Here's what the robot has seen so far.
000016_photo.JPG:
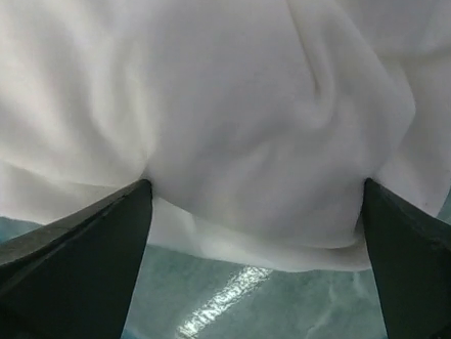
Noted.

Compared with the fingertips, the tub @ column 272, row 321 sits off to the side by 0.7 cm to the right.
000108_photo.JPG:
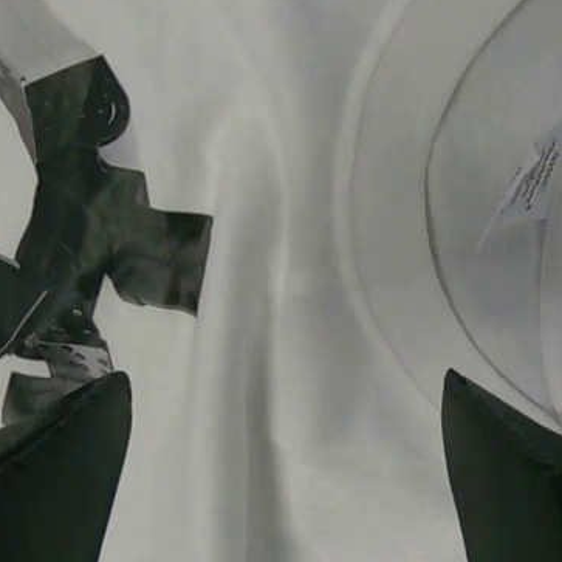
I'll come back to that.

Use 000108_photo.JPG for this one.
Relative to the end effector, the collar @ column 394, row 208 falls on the right.
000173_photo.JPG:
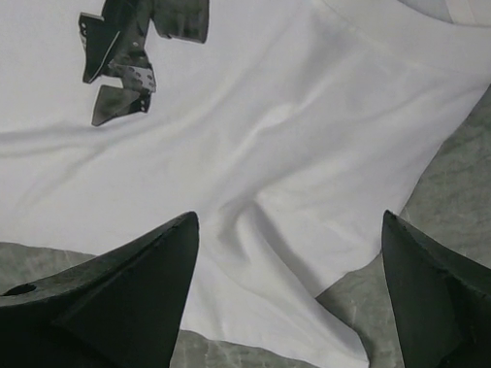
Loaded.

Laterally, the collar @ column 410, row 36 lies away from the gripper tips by 6.4 cm to the right.
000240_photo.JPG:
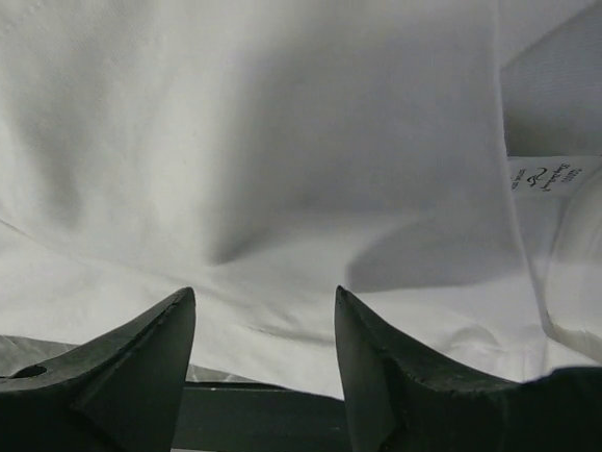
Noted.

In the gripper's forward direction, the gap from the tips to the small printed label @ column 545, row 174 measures 0.7 cm.
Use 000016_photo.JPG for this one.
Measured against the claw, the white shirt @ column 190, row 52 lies left.
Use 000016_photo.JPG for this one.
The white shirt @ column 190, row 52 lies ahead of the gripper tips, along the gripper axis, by 1.9 cm.
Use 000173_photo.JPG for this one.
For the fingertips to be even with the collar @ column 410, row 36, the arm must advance 11.0 cm.
